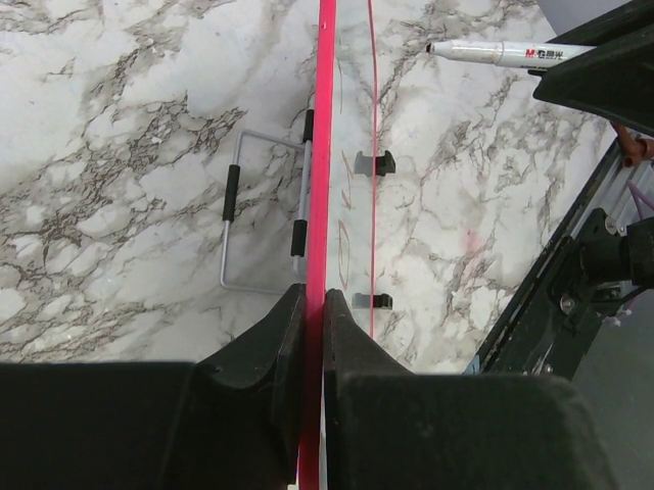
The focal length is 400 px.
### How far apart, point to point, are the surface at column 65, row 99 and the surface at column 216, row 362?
34.6 cm

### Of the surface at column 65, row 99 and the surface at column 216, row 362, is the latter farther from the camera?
No

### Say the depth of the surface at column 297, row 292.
13.5 cm

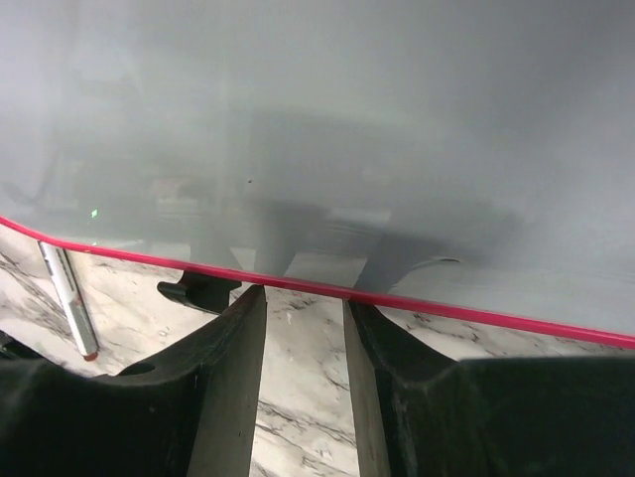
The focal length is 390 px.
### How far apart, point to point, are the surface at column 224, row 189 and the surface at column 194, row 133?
2.1 cm

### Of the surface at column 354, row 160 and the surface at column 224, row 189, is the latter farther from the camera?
Yes

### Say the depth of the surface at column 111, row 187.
15.0 cm

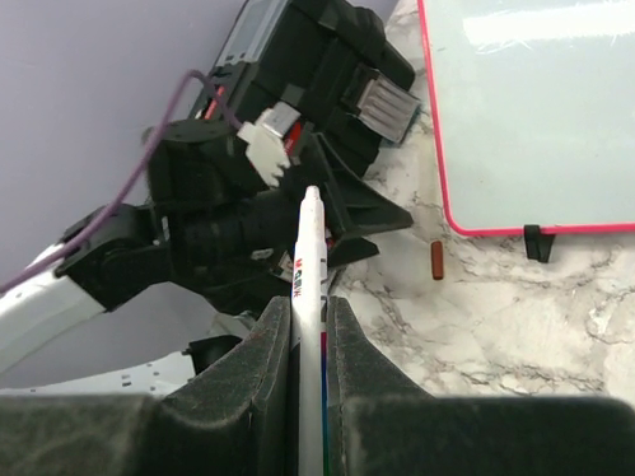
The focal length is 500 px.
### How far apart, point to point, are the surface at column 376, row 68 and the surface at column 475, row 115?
21.3 cm

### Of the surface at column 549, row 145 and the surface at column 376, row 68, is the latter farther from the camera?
Yes

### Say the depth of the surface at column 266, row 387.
8.5 cm

